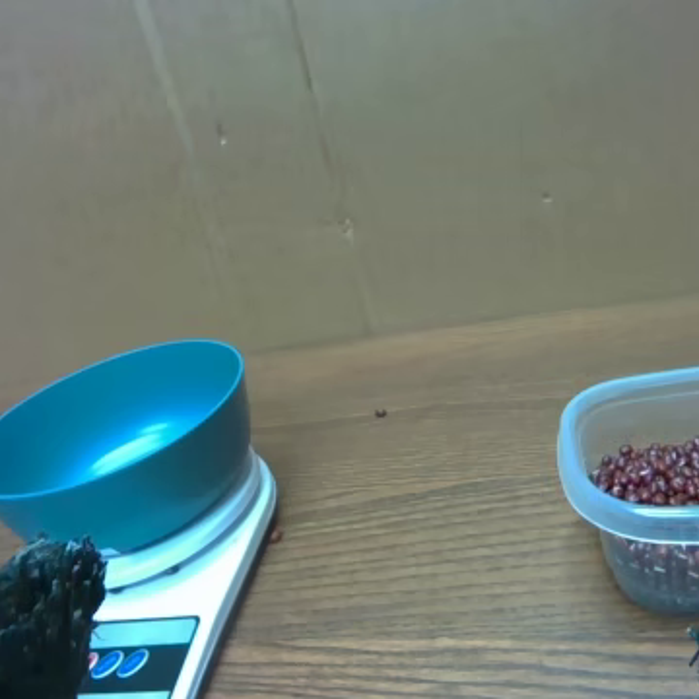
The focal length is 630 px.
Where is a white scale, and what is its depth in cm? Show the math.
Position in the image: (175, 581)
Edge pixels: (121, 556), (237, 605)
Apparent span = √((237 - 121)² + (605 - 556)²) = 126 px
Real span ≈ 7.1 cm
Distance from the camera = focal length × real span / apparent span = 630 × 7.1 / 126 = 35.5 cm
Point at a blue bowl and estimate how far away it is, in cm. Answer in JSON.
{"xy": [94, 486], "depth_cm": 31.0}
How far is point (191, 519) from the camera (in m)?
0.354
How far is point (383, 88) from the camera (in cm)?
55.6
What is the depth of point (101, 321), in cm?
70.3
